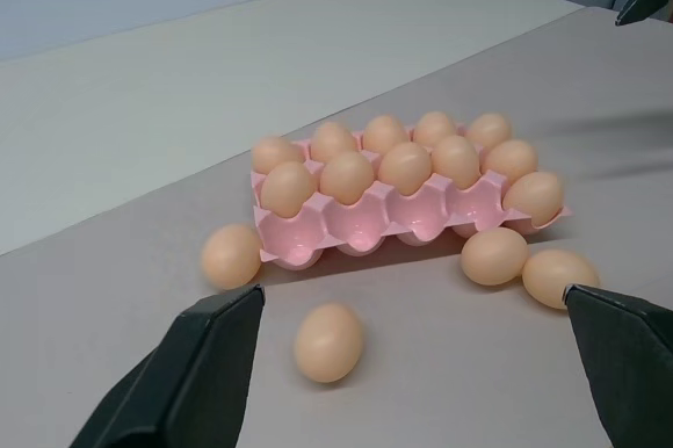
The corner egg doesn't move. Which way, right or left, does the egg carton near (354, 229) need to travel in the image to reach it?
Right

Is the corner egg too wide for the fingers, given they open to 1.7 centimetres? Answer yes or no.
Yes

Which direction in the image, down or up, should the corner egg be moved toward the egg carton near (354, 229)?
Down

